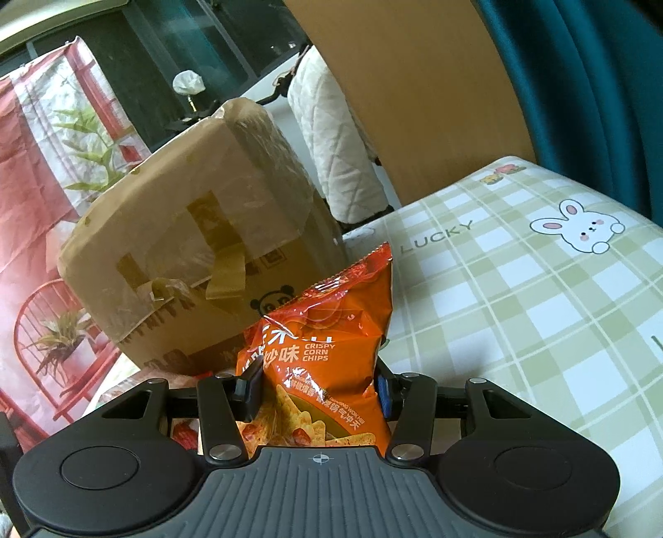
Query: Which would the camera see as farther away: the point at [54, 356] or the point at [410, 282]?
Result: The point at [54, 356].
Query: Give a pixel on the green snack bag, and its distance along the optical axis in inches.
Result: Not in view.
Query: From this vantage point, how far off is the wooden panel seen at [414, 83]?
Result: Around 17.6 in.
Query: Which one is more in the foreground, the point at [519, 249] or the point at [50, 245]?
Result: The point at [519, 249].
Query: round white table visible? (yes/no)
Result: No.
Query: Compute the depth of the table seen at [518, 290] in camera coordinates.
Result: Around 8.3 in.
